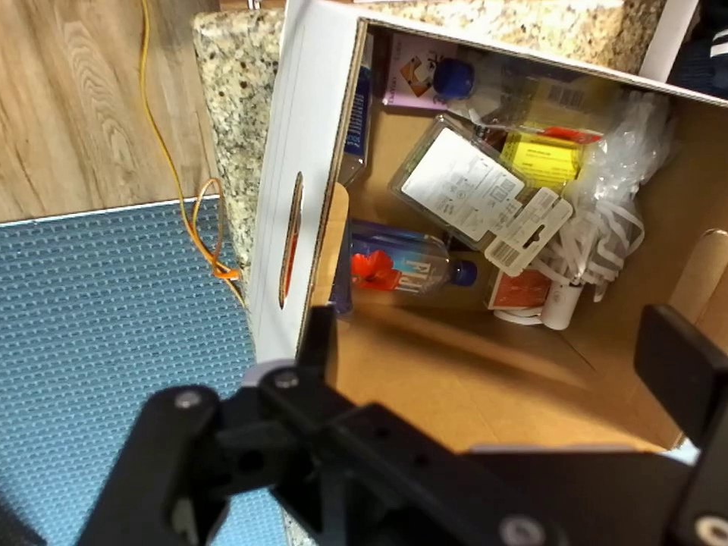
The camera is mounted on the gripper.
(1) If you stretched a string from the counter seen at (240,98) straight to the carpet seen at (88,318), how long would it be in inches? Return JSON.
Solution: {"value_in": 49.0}
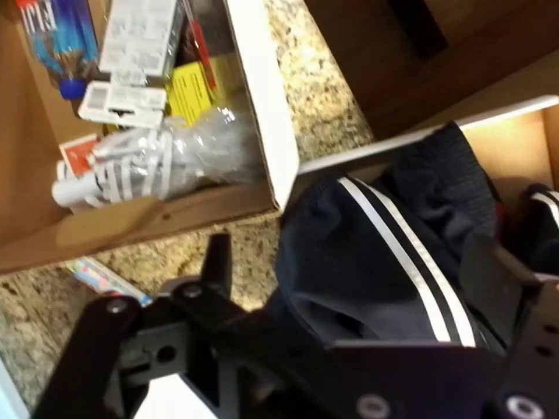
(2) If you stretched a string from the surface at (243,28) straight to the shallow white-edged cardboard tray seen at (512,146), how long would it be in inches? Return JSON.
Solution: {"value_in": 13.5}
